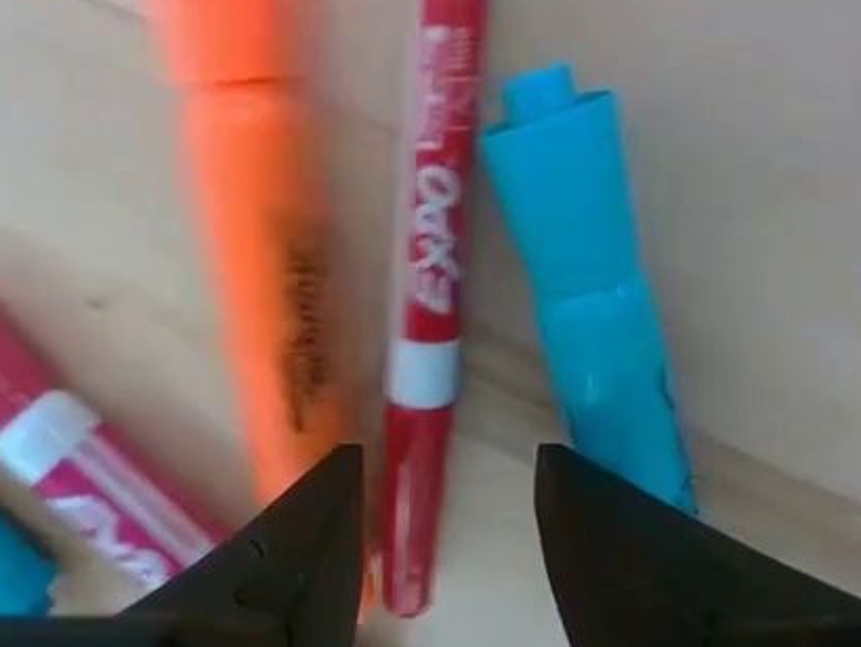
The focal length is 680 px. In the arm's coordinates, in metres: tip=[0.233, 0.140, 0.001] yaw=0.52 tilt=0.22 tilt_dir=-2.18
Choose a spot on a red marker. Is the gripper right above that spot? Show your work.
Red marker: at (416, 450)
Where the gripper would land: (451, 462)
Error right in the picture ~ -0.005 m
Error up in the picture ~ 0.003 m
Picture right, in the arm's axes = (cos(yaw), sin(yaw)) = (cos(0.52), sin(0.52)) = (0.868, 0.497)
Picture up, in the arm's axes = (-sin(yaw), cos(yaw)) = (-0.497, 0.868)
Move = error right * picture right + error up * picture up = -0.005 * (0.868, 0.497) + 0.003 * (-0.497, 0.868) = (-0.006, 0.000) m
New position = tip + move = (0.233, 0.140) + (-0.006, 0.000) = (0.227, 0.140) m
Length of the move = sqrt((-0.006)**2 + 0.000**2) = 0.006 m
Lined up (within 0.02 m)? 0.006 < 0.02, so yes
